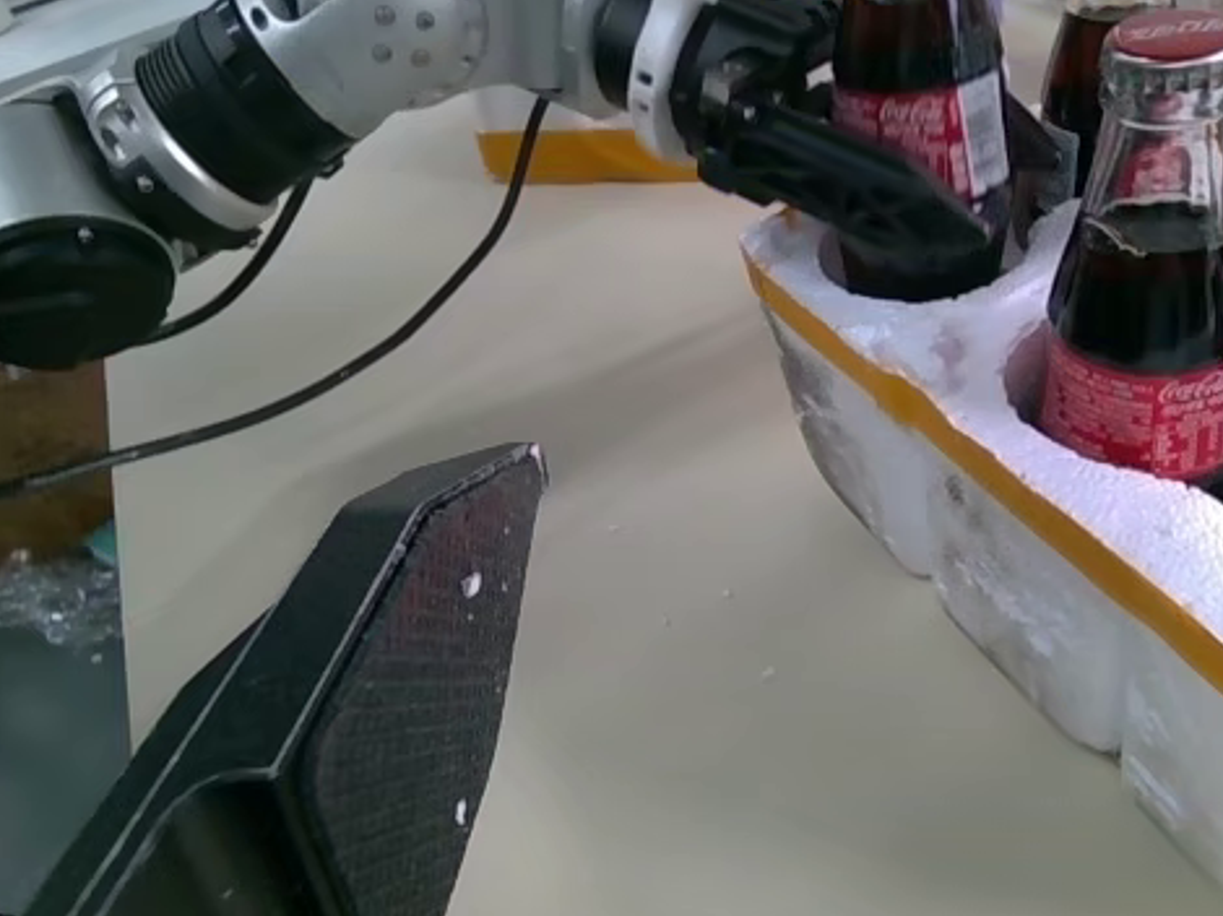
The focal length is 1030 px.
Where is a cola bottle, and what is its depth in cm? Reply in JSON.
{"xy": [1151, 394], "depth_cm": 23.0}
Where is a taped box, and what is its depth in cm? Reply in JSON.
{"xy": [1120, 597], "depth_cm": 21.6}
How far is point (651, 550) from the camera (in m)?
0.373
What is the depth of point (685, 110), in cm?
30.1
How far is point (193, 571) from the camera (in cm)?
41.2
